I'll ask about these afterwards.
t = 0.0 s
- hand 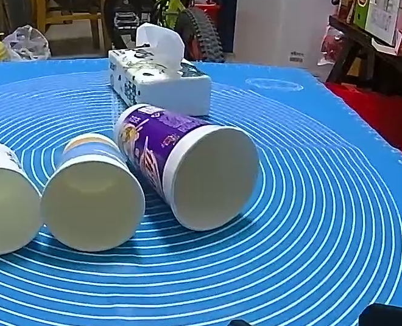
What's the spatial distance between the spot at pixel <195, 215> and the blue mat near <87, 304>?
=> 4.2 inches
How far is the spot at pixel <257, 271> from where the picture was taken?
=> 12.4 inches
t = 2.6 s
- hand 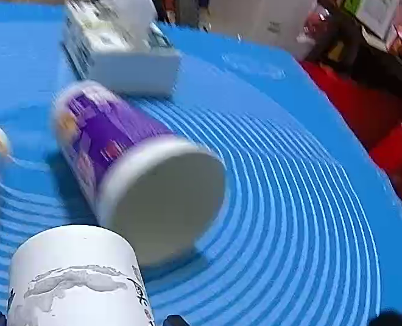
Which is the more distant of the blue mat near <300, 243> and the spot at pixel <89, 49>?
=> the spot at pixel <89, 49>
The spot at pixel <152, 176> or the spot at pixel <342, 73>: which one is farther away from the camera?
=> the spot at pixel <342, 73>
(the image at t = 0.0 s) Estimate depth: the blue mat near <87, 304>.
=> 10.4 inches
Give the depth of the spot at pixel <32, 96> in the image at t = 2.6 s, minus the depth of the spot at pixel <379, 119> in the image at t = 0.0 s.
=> -32.6 inches
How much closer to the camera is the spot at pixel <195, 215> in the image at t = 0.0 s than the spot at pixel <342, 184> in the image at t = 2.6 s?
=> 3.8 inches
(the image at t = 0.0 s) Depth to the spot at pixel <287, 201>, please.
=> 15.7 inches
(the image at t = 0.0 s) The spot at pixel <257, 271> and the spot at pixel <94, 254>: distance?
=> 4.6 inches
